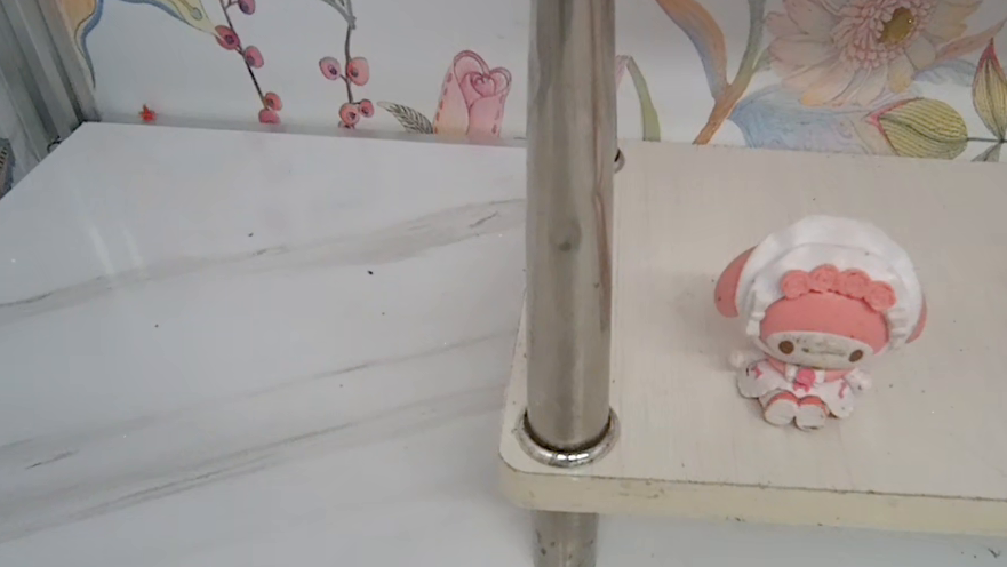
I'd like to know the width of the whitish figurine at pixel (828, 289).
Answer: 4.5 cm.
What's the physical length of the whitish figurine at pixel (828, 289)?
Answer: 6.4 cm.
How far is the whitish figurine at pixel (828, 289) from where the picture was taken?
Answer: 20.8 cm.
